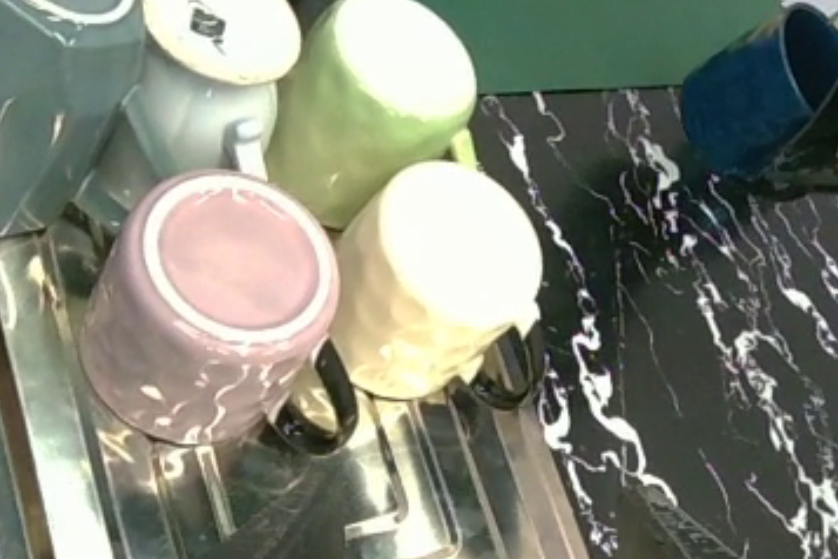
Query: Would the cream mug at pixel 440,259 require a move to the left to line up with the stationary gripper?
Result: nope
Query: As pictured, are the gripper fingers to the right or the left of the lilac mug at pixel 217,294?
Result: right
